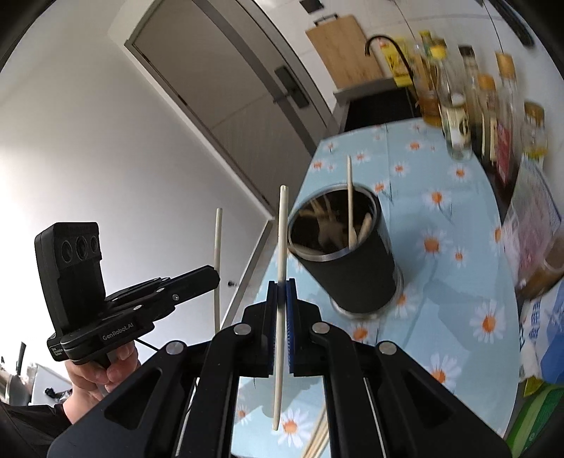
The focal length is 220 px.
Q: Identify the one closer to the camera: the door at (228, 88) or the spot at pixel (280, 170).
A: the door at (228, 88)
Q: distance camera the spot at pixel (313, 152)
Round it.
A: 1.3 metres
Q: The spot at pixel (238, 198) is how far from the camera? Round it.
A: 1.8 metres
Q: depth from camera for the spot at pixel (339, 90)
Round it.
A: 0.9 metres
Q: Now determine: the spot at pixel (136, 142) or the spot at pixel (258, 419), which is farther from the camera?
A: the spot at pixel (136, 142)
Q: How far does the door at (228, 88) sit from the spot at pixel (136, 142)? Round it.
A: 0.7 metres
